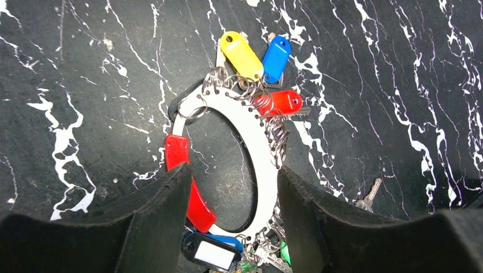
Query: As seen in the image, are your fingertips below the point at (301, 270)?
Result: no
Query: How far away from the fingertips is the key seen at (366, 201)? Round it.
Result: approximately 0.18 metres
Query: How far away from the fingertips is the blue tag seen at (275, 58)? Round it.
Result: approximately 0.12 metres
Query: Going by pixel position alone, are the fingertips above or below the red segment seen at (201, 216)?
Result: above
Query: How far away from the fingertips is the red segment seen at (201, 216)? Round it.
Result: approximately 0.07 metres
